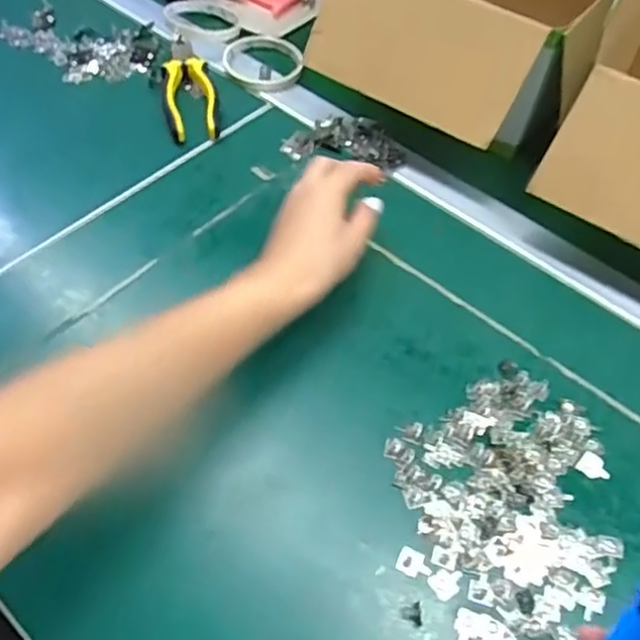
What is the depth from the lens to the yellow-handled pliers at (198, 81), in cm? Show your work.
Edge pixels: (178, 36), (184, 142)
Physical size across the view ≈ 10.6 cm
Size in the image = √((184 - 178)² + (142 - 36)²) = 106 px
Focal length ≈ 640 px
Distance from the camera = focal length · physical size / size in the image = 640 · 10.6 / 106 = 64.0 cm
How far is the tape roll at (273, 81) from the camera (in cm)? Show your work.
Edge pixels: (221, 62), (303, 62)
Physical size across the view ≈ 8.7 cm
Size in the image = 303 - 221 = 82 px
Distance from the camera = focal length · physical size / size in the image = 640 · 8.7 / 82 = 67.9 cm
